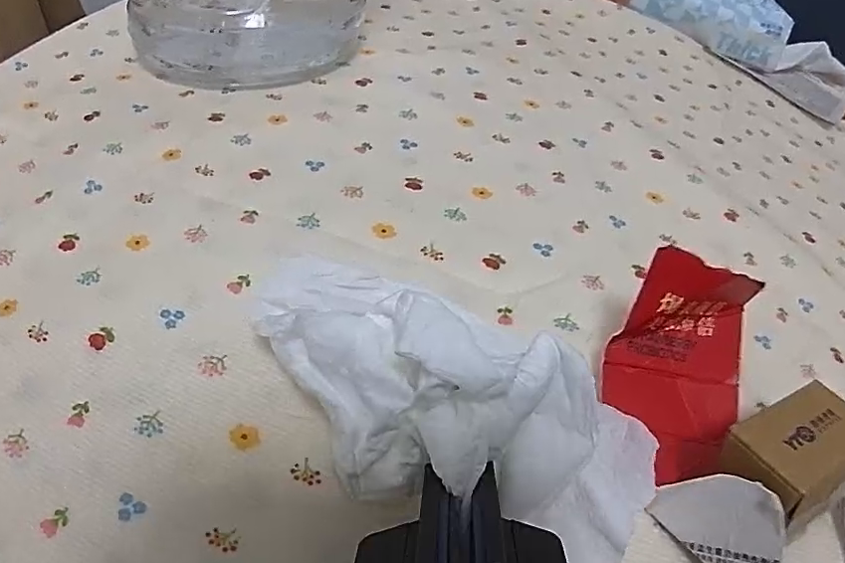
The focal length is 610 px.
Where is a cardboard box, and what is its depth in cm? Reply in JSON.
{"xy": [803, 446], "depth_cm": 12.8}
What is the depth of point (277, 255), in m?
0.18
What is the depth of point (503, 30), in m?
0.35
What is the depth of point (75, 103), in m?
0.22
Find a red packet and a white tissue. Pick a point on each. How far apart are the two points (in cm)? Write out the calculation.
Red packet: at (671, 369), depth ≈ 17.0 cm
White tissue: at (416, 383), depth ≈ 12.7 cm
Gap in the image plane ≈ 7.1 cm
Depth gap = 17.0 - 12.7 = 4.3 cm
Straight-line distance = √(gap in the image plane² + depth gap²) = √(7.1² + 4.3²) = 8.3 cm
